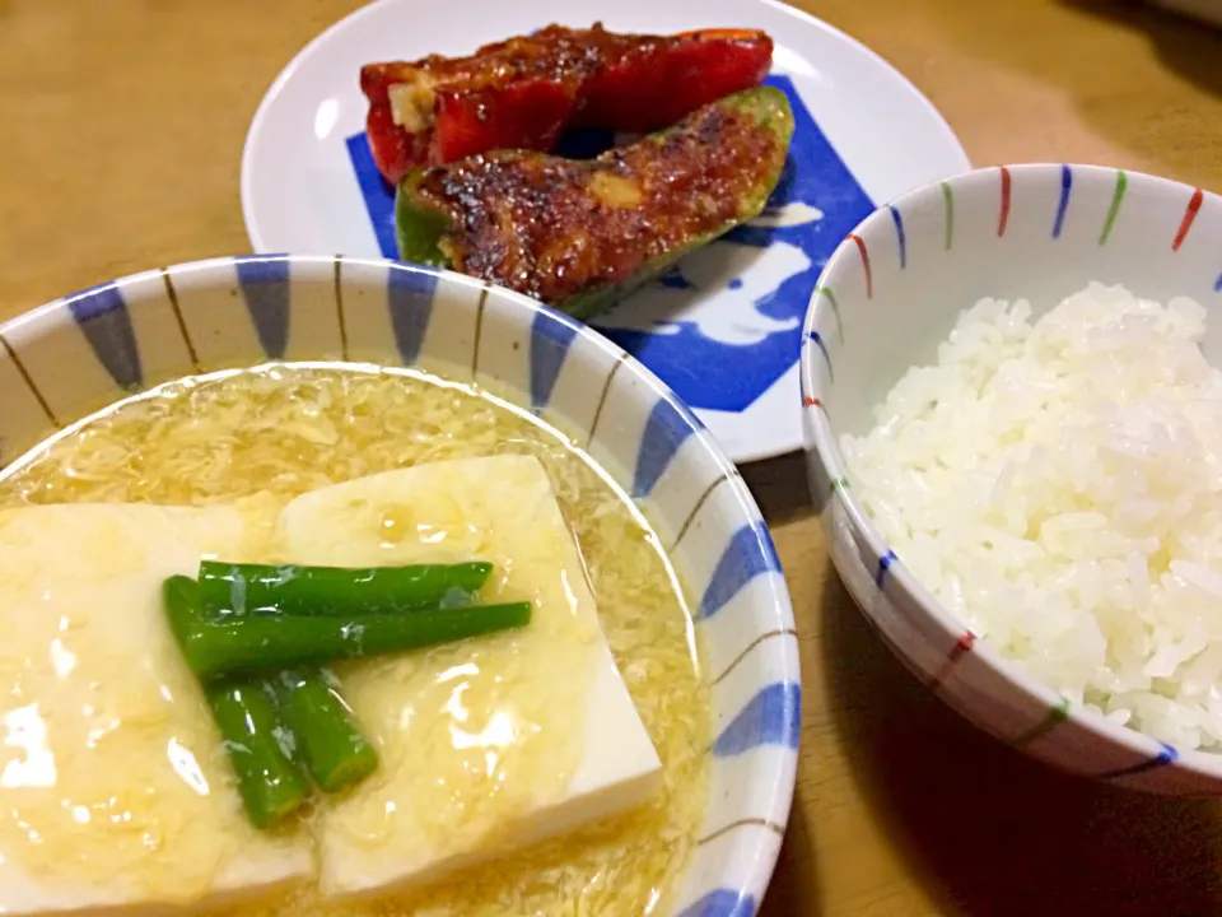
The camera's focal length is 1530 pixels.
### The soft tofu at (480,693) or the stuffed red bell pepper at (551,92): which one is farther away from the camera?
the stuffed red bell pepper

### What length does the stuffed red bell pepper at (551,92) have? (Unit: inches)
Roughly 3.8 inches at its longest.

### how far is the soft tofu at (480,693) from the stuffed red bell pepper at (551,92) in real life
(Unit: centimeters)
Looks like 18.1 centimeters.

